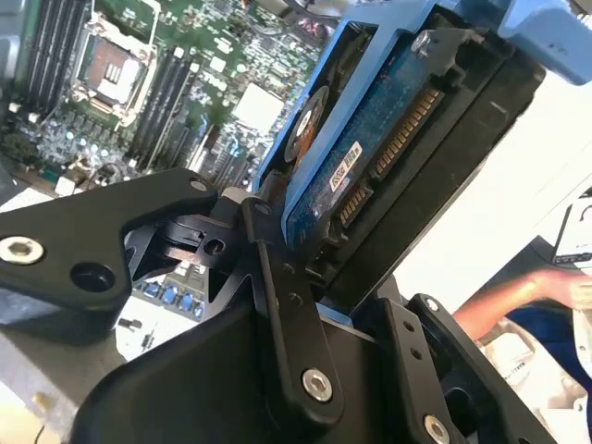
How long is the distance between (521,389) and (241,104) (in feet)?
2.774

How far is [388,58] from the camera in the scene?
10.1 centimetres

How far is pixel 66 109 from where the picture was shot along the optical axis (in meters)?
0.423

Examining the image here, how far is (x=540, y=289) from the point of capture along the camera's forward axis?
2.700ft

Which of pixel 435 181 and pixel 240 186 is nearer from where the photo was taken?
pixel 435 181

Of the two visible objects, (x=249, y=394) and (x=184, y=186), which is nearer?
(x=249, y=394)

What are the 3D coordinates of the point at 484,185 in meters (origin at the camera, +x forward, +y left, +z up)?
(0.506, -0.262, 0.055)

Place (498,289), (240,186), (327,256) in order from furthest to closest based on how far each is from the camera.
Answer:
1. (498,289)
2. (240,186)
3. (327,256)

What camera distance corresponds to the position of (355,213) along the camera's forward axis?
0.096 metres

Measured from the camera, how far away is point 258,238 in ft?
0.314

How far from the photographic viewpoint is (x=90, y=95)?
41.4cm

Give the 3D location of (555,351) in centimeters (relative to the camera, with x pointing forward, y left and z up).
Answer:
(88.0, -63.0, -30.6)

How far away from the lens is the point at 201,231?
0.328 ft

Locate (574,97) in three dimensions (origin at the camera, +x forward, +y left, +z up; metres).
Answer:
(0.442, -0.340, 0.156)

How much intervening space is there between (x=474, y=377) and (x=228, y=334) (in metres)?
0.066

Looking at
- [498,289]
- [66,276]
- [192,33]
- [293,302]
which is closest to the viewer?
[66,276]

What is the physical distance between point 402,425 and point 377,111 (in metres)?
0.074

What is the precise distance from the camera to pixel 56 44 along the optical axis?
0.387m

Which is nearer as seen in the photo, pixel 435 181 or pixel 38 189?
pixel 435 181

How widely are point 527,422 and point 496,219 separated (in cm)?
51.6

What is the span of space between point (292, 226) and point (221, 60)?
0.345 meters

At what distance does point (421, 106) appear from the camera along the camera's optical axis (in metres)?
0.084

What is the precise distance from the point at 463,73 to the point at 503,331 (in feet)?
3.191
